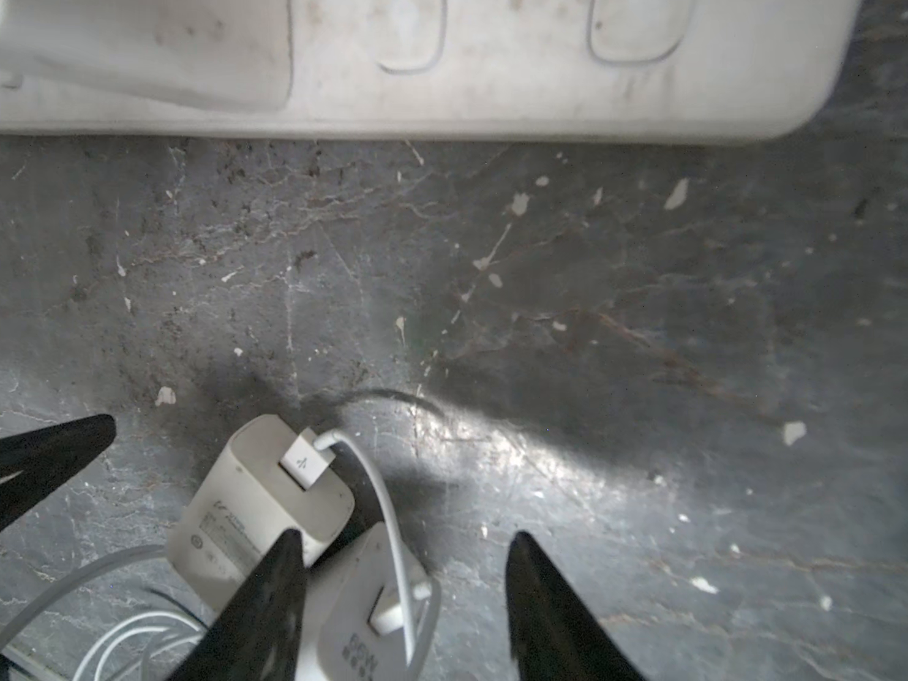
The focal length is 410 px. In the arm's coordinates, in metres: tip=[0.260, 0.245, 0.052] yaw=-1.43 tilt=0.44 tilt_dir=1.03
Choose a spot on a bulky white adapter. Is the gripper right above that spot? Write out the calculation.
Bulky white adapter: at (250, 501)
Going straight down, the gripper lands at: (448, 455)
Gap right in the image ≈ -0.057 m
Gap up in the image ≈ -0.011 m
Image right, in the arm's axes = (cos(yaw), sin(yaw)) = (cos(-1.43), sin(-1.43)) = (0.140, -0.990)
Image up, in the arm's axes = (-sin(yaw), cos(yaw)) = (0.990, 0.140)
Move = gap right × image right + gap up × image up = -0.057 × (0.140, -0.990) + (-0.011) × (0.990, 0.140) = (-0.019, 0.055) m
New position = tip + move = (0.260, 0.245) + (-0.019, 0.055) = (0.241, 0.300) m
Length of the move = √((-0.019)² + 0.055²) = 0.058 m
Lined up (within 0.02 m)? 0.058 ≥ 0.02, so no
